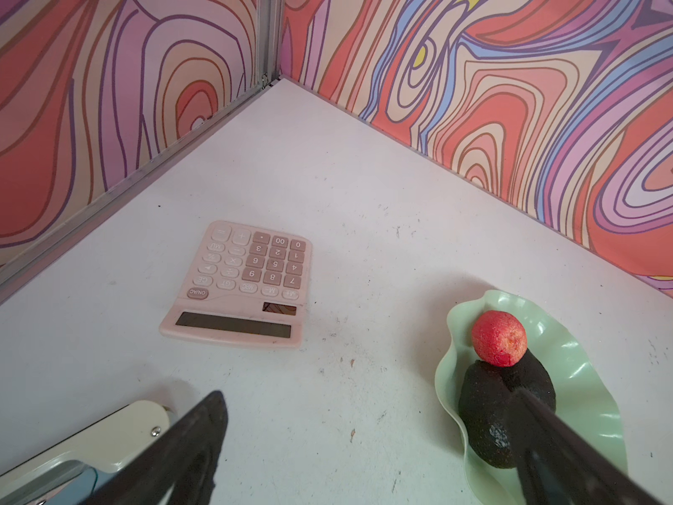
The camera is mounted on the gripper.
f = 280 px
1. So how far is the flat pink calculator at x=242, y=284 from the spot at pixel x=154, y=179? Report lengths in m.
About 0.192 metres.
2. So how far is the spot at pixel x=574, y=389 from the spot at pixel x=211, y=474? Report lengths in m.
About 0.425 metres.
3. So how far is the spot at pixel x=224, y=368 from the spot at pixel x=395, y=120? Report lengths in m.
About 0.512 metres.
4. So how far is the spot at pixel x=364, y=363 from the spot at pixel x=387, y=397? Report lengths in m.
About 0.040 metres.
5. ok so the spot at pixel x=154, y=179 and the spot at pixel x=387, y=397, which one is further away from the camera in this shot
I'd go with the spot at pixel x=154, y=179.
